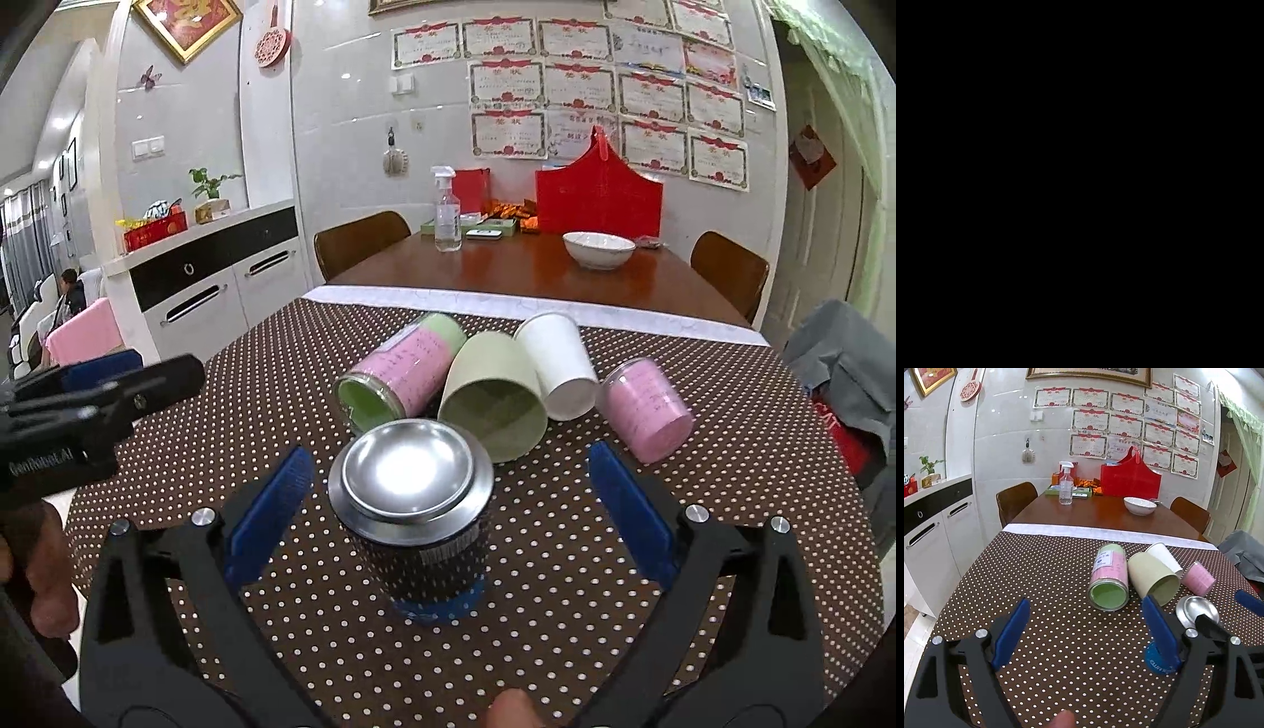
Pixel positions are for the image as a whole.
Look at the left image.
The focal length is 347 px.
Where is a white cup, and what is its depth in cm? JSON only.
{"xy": [559, 364], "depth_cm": 28.1}
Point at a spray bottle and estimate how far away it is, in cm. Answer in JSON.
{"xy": [446, 215], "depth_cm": 81.2}
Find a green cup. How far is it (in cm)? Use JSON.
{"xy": [493, 391], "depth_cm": 29.1}
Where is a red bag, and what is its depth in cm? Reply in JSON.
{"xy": [599, 195], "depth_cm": 91.2}
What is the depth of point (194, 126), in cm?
100.2
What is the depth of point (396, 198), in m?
1.311
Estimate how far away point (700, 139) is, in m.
0.841
